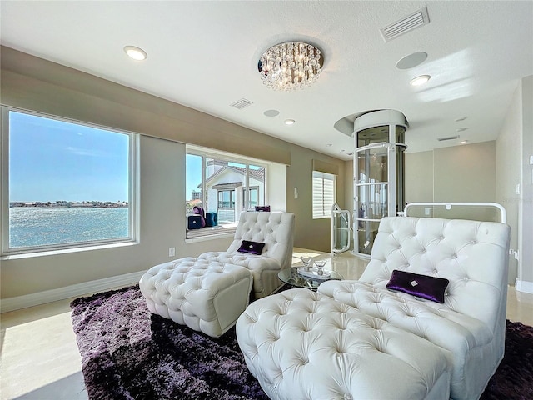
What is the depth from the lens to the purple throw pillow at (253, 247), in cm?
261.9
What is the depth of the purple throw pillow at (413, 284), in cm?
140.7
